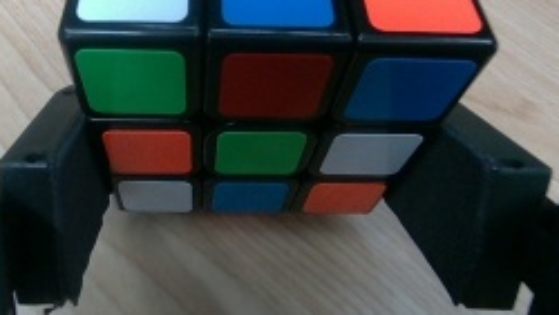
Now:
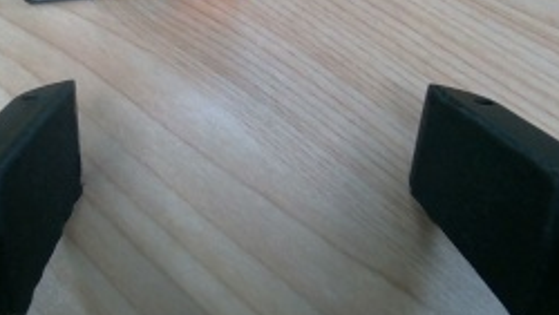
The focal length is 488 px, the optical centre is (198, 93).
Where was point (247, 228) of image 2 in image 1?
out of view
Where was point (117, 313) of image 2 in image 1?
out of view
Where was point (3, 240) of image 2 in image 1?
on the gripper
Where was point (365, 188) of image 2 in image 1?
out of view
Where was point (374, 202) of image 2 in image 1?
out of view
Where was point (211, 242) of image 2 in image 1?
out of view
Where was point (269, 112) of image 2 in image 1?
out of view
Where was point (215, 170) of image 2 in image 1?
out of view
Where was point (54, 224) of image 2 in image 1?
on the gripper
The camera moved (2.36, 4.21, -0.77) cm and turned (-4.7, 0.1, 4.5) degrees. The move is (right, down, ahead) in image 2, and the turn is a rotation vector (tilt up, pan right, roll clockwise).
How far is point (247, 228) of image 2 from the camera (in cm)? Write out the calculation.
Match in image 1: out of view, so can't triangulate
Depth ≈ 9.9 cm
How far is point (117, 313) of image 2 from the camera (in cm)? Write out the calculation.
Match in image 1: out of view, so can't triangulate
Depth ≈ 9.1 cm
